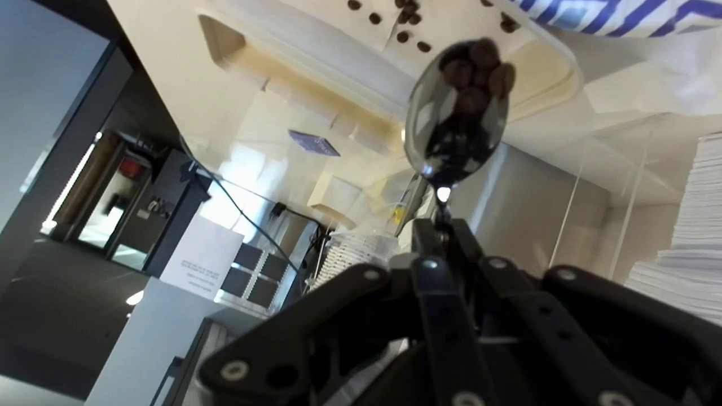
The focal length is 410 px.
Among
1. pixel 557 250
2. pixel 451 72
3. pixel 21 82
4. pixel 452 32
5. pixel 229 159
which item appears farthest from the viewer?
pixel 21 82

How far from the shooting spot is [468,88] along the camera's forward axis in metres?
0.135

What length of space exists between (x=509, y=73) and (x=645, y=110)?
180 millimetres

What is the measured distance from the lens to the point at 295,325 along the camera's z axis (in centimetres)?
9.8

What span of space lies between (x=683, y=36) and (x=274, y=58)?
34.8cm

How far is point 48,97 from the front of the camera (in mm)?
2788

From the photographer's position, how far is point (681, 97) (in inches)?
9.28

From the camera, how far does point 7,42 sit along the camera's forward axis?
274.3 cm

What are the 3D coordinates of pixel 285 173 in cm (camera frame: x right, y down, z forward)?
(-19.8, -7.9, 103.3)

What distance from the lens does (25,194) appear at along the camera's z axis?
2.710 meters

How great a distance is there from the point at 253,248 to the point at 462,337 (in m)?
1.692

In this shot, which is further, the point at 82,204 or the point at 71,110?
the point at 82,204

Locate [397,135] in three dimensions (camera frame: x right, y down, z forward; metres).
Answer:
(0.038, -0.079, 0.472)

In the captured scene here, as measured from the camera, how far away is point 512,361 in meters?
0.089

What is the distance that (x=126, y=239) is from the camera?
18.027ft

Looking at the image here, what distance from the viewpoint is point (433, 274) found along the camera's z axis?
12.0cm

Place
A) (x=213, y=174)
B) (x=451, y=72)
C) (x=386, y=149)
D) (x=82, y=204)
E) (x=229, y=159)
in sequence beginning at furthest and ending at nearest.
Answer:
(x=82, y=204) > (x=213, y=174) > (x=229, y=159) > (x=386, y=149) > (x=451, y=72)

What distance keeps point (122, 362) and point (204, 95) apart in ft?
4.784

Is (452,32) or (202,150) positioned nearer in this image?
(452,32)

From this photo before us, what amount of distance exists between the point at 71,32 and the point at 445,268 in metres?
3.672

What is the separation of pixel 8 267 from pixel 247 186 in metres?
2.313

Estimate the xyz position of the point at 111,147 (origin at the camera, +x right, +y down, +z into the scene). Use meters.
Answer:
(-3.377, -0.770, 5.541)

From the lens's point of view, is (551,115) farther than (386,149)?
No
